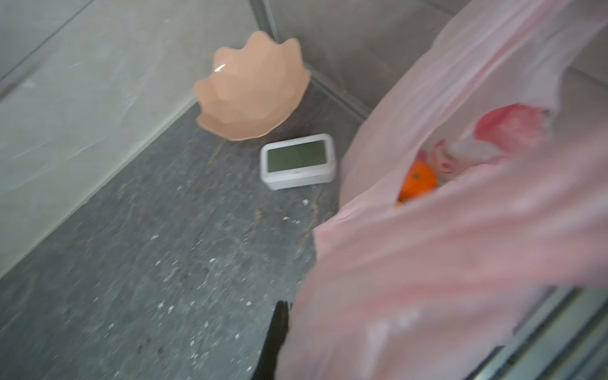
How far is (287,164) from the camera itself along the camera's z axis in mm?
384

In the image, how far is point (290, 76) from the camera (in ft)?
1.529

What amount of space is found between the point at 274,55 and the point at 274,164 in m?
0.253

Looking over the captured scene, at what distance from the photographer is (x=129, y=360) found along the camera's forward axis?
0.392 m

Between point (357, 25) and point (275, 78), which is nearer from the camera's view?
point (357, 25)

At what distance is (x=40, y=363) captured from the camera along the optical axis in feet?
1.412

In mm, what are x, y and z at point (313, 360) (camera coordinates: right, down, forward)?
(7, 47, 63)

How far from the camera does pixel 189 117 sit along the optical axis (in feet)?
1.767

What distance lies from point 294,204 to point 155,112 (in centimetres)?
42.2

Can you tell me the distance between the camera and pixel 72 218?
526mm

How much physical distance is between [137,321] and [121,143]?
38.8cm

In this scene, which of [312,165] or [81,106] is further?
[81,106]

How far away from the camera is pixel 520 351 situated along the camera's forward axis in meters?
0.281

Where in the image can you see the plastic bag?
(427, 263)

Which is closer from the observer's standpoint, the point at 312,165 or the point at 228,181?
the point at 312,165

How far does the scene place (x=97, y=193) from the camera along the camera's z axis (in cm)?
53.2

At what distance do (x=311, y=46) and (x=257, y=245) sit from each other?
435 millimetres

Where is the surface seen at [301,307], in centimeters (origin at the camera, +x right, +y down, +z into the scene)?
(0.4, 4.2, 8.1)
